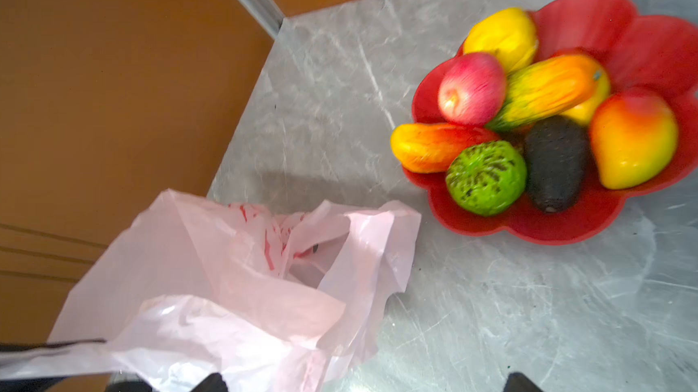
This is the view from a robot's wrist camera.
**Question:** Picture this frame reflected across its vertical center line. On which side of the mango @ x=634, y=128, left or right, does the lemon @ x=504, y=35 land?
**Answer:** right

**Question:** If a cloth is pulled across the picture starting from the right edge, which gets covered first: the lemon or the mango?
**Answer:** the mango

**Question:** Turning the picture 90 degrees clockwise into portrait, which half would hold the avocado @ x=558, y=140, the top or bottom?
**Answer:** bottom

